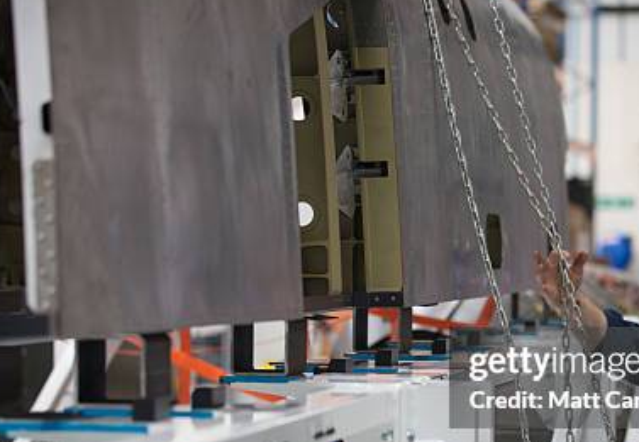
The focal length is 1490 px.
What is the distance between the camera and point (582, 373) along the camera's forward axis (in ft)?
18.5

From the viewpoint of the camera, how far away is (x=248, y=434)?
2948 mm

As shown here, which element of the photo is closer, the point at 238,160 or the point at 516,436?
the point at 238,160

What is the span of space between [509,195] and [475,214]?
193 centimetres

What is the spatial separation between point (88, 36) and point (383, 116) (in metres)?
1.95

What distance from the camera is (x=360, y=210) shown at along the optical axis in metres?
4.83

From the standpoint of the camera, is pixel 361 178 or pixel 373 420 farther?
pixel 361 178

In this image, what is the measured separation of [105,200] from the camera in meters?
2.91

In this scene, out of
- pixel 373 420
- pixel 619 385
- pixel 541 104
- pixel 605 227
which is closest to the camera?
pixel 373 420

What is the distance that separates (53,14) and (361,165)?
204 centimetres

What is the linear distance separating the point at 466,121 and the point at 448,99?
101 centimetres

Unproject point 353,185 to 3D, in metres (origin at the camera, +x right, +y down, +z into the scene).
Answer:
(0.11, -0.11, 4.82)

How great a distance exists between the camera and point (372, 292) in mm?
4747

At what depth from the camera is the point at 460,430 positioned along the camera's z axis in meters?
4.13

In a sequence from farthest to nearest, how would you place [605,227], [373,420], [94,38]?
[605,227] > [373,420] > [94,38]

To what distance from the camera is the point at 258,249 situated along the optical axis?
138 inches

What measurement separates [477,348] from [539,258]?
0.63 metres

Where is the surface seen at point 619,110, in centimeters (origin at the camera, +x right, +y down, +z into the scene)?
(404, -148, 2009)

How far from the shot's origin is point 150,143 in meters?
3.05

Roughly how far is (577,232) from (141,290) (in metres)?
12.5

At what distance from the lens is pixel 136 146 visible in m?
3.00

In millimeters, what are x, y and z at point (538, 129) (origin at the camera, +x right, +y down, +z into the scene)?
(1063, -445, 7255)

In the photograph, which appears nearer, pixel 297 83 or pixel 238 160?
pixel 238 160
